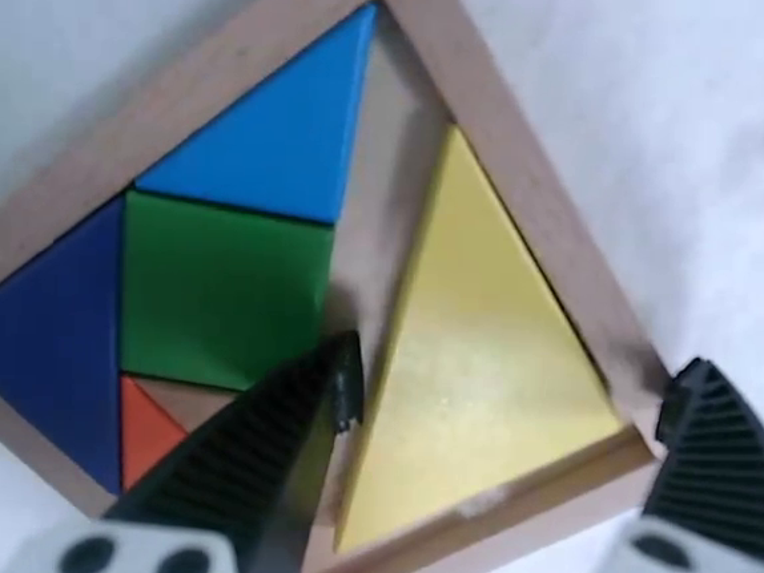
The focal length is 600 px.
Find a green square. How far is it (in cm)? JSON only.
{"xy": [226, 285], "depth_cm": 10.8}
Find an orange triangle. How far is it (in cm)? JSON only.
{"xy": [152, 432], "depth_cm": 12.3}
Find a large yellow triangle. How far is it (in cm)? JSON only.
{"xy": [493, 392], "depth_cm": 11.9}
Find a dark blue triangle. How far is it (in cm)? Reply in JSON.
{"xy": [40, 338], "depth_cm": 11.4}
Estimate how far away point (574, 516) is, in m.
0.13
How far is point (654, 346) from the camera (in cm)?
11.3
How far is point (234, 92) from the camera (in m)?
0.10
